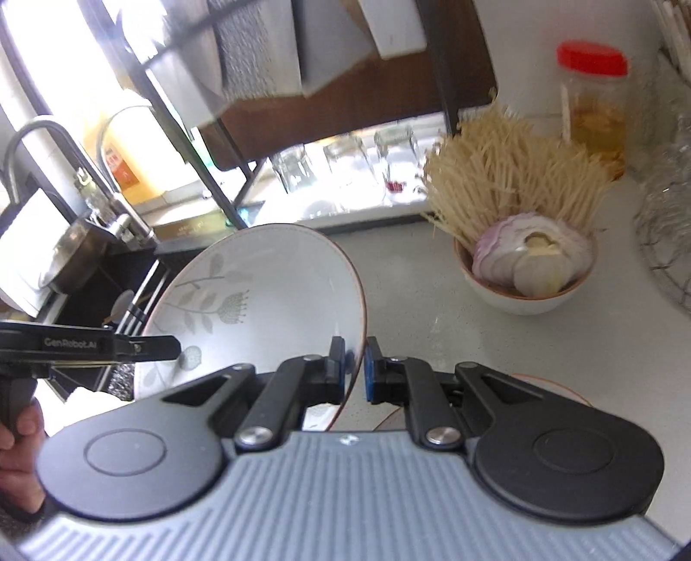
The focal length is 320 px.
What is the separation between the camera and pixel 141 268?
0.579 m

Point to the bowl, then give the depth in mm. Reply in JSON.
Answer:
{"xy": [268, 298], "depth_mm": 201}

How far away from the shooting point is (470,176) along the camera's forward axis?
0.228 meters

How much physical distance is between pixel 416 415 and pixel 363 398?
20.6 cm

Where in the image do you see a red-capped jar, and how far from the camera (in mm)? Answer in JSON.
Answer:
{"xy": [596, 99], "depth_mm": 244}

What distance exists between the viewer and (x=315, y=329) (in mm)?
179

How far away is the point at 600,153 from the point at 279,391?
0.426 metres

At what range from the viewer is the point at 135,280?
0.569 metres

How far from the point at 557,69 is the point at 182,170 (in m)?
0.774

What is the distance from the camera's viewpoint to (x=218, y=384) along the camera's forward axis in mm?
77

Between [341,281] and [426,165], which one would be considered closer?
[341,281]

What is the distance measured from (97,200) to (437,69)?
2.524 feet

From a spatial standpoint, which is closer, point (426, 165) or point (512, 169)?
point (512, 169)

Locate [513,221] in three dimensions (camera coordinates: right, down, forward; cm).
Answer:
(10.9, -2.9, 19.4)

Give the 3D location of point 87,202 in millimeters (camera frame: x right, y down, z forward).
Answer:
(-662, -156, 590)

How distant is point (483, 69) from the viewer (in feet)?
0.939

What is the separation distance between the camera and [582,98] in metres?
0.256

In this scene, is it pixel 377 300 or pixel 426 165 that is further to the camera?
pixel 377 300

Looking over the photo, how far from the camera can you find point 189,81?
26.2cm
